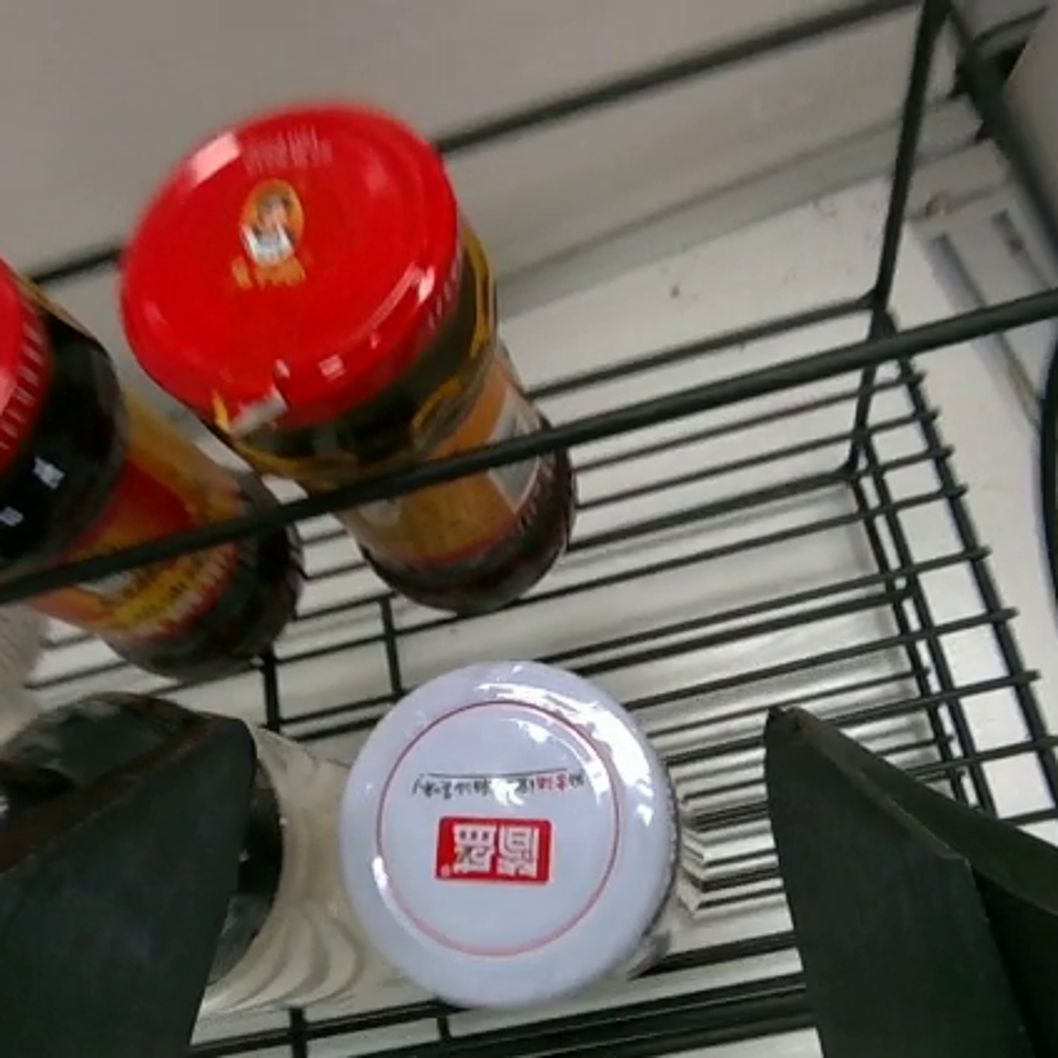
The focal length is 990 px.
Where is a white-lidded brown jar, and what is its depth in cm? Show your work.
Location: (512, 837)
Endpoints: (496, 665), (526, 1003)
Size in the image = sqrt((526 - 496)^2 + (1003 - 665)^2) = 339 px
Real size ≈ 5.9 cm
Distance = focal length * real size / size in the image = 990 * 5.9 / 339 = 17.2 cm
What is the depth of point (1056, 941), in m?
0.07
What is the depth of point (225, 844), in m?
0.14
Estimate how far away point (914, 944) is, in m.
0.09
